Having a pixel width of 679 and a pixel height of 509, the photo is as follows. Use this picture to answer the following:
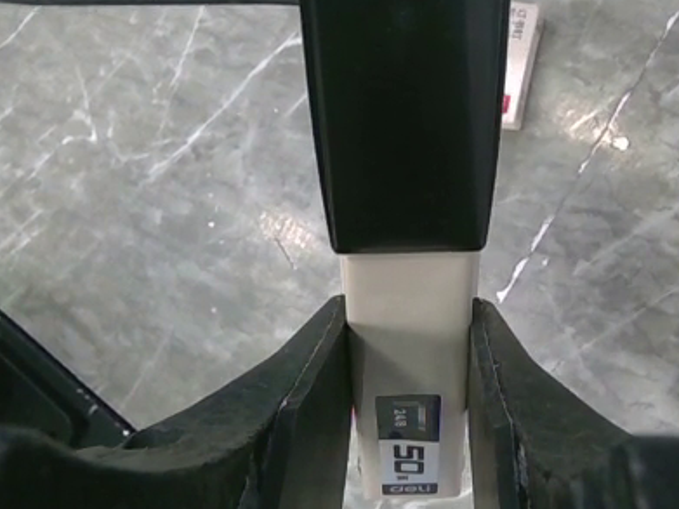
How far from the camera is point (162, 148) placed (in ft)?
1.26

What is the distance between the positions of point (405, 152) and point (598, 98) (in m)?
0.22

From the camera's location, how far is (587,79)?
28.7cm

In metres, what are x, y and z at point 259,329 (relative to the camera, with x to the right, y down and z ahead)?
(-0.039, 0.037, 0.356)

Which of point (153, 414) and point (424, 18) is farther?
point (153, 414)

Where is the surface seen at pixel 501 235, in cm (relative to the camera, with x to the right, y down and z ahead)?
(7.3, -0.9, 30.3)

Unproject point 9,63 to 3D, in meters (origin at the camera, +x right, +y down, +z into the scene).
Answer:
(-0.195, -0.115, 0.434)

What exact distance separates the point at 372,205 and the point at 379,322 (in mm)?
28

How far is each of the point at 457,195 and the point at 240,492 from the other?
0.184 feet

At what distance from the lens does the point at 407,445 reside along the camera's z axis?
148mm

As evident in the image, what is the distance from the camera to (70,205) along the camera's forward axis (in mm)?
411

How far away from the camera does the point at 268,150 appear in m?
0.36

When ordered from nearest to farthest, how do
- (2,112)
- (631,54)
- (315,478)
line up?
(315,478)
(631,54)
(2,112)

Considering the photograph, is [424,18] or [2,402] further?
[2,402]

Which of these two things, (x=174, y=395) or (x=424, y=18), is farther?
(x=174, y=395)

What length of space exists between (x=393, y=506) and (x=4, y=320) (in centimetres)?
25.6

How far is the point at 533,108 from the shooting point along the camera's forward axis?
0.30 meters

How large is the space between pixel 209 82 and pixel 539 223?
191mm

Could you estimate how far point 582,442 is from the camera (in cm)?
7.2

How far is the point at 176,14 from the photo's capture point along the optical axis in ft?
1.25

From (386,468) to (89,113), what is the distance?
0.32 m

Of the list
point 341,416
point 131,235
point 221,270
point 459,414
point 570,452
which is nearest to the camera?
point 570,452

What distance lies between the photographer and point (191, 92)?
0.38 meters
